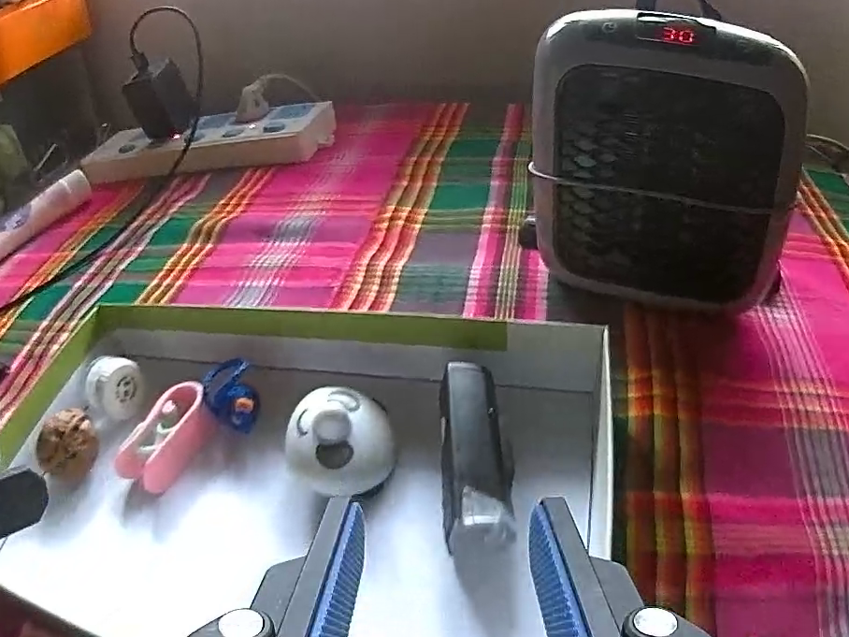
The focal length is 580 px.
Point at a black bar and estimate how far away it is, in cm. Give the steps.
Location: (474, 461)
Opposite edges: (441, 461), (507, 455)
Span in pixels = √((507 - 441)² + (461 - 455)²) = 66 px
Physical span ≈ 2.1 cm
Depth = focal length · physical span / span in pixels = 580 · 2.1 / 66 = 18.5 cm
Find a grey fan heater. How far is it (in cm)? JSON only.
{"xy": [665, 163], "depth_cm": 20.7}
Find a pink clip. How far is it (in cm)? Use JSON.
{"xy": [162, 439], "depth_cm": 21.7}
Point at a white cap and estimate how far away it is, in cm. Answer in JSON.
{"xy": [114, 384], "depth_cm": 22.8}
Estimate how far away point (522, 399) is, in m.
0.228
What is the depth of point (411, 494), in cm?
20.3
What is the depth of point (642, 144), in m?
0.206
